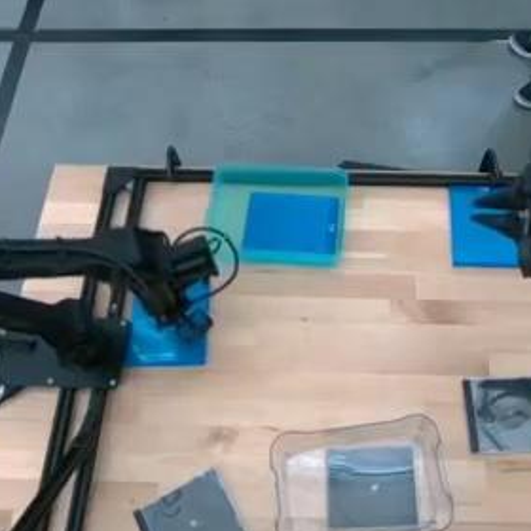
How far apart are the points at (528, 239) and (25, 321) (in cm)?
68.5
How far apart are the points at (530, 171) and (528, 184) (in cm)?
2.0
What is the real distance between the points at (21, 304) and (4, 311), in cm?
3.6
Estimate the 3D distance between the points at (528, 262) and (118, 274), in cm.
52.9
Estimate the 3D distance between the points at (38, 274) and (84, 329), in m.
0.181
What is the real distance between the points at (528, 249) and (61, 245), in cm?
58.7
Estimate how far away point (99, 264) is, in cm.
77.8
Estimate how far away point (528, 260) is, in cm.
75.5
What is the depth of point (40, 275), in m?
0.753
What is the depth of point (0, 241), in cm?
72.0
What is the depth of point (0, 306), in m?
0.801
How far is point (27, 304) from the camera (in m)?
0.847
